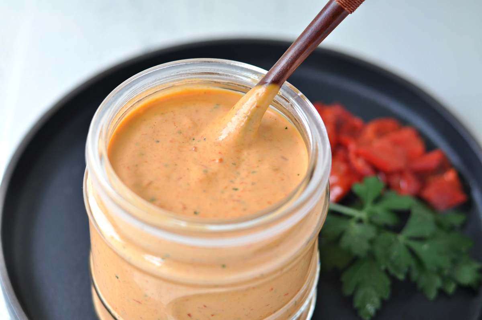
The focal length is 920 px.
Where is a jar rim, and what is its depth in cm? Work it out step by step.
Position in the image: (205, 224)
Opposite edges: (87, 145), (330, 162)
Span in pixels = sqrt((330 - 87)^2 + (162 - 145)^2) = 244 px
Physical span: about 7.5 cm
Depth = focal length * physical span / span in pixels = 920 * 7.5 / 244 = 28.3 cm
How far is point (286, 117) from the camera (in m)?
0.310
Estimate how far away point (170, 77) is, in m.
0.308
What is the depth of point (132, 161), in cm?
29.2
